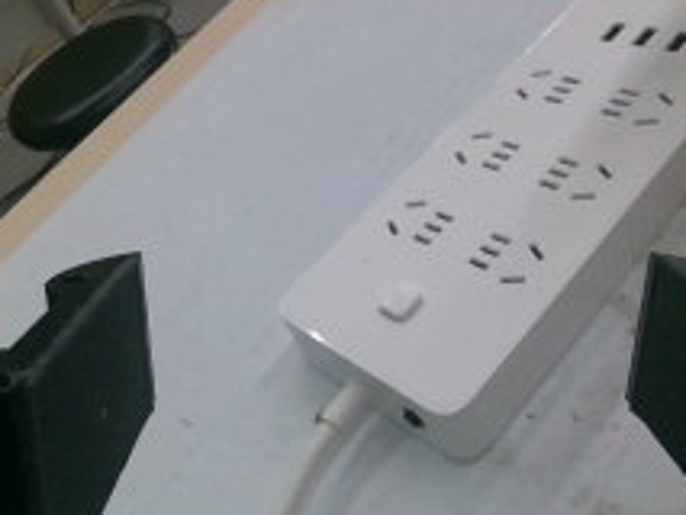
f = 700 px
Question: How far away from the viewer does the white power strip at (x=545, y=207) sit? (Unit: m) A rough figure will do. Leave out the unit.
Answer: 0.25

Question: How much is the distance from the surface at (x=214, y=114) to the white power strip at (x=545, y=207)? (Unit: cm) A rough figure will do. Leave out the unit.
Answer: 25

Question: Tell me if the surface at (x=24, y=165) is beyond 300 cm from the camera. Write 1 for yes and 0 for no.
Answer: 0

